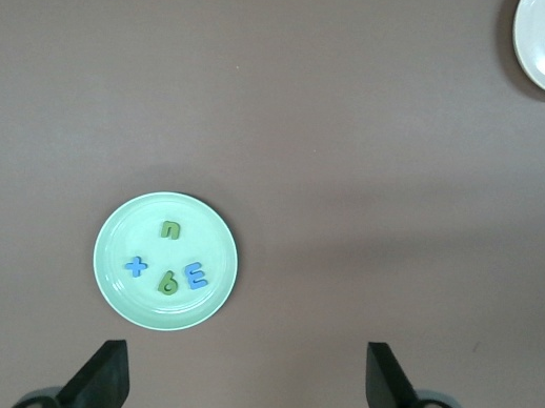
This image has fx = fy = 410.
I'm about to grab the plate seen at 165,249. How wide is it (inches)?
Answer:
I'd say 8 inches.
